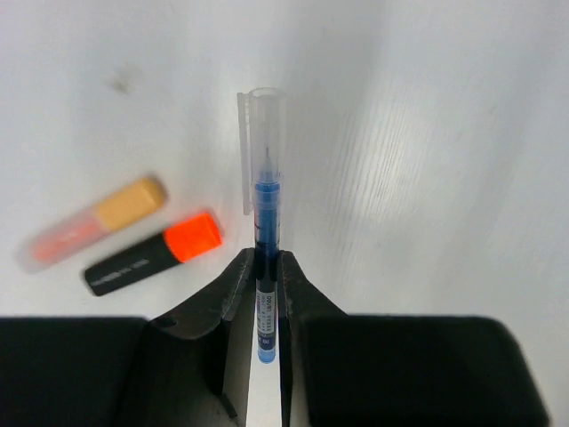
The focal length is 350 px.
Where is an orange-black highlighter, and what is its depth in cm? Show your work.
Location: (179, 244)
Endpoints: (89, 287), (216, 225)
Size in the image = √((216 − 89)² + (287 − 225)²) = 141 px
Actual size ≈ 10.4 cm
Distance from the camera = focal length × actual size / size in the image = 350 × 10.4 / 141 = 25.8 cm
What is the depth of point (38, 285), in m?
0.261
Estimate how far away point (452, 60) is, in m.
0.219
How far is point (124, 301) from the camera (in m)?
0.266
